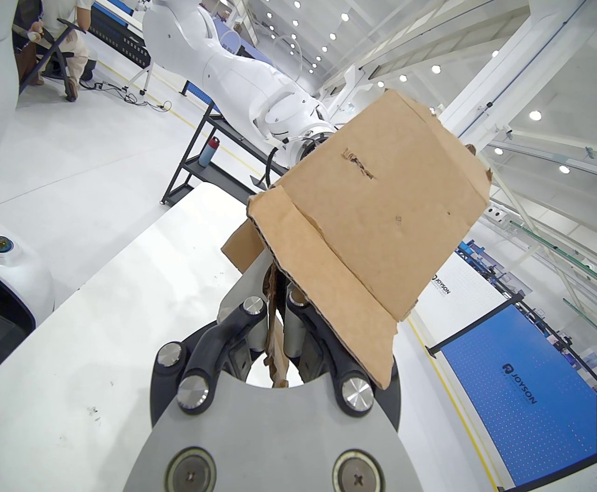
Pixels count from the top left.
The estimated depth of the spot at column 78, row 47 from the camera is 4.5 ft.
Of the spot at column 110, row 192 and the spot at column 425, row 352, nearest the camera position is the spot at column 110, row 192.
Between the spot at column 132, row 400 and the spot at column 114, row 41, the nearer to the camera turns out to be the spot at column 132, row 400.
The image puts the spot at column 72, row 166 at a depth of 3.6 ft.
